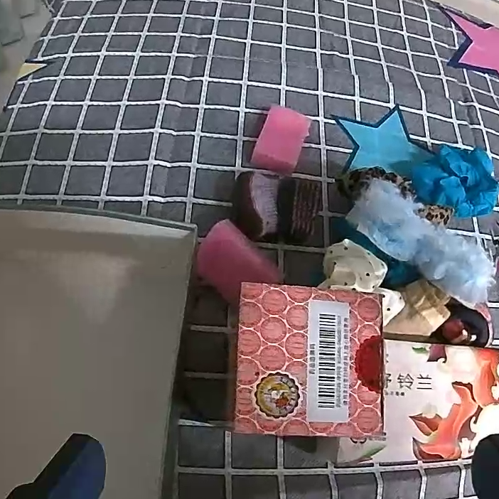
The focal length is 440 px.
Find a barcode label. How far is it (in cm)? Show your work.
Position in the image: (327, 356)
Endpoints: (327, 421), (328, 300)
Size in pixels = sqrt((328 - 327)^2 + (421 - 300)^2) = 121 px
True size ≈ 5.6 cm
Depth = focal length * true size / size in pixels = 440 * 5.6 / 121 = 20.4 cm
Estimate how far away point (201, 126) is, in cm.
38.6
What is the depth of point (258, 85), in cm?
41.3
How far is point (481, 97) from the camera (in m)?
0.482
